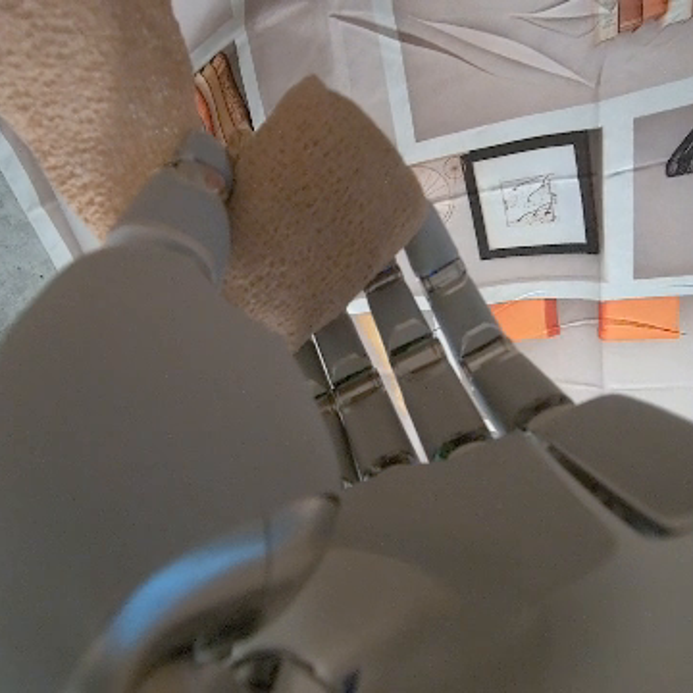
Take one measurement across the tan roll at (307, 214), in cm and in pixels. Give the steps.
Physical size: about 5.0 cm
Opposite edges: (238, 150), (373, 276)
Apparent size = sqrt((373 - 238)^2 + (276 - 150)^2) = 185 px
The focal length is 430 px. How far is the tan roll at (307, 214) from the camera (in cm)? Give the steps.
Depth = focal length * physical size / apparent size = 430 * 5.0 / 185 = 11.6 cm
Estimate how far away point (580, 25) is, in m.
0.32
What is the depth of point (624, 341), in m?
0.41
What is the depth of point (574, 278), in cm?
40.2
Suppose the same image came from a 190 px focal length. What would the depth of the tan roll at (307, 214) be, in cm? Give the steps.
Depth = focal length * physical size / apparent size = 190 * 5.0 / 185 = 5.1 cm
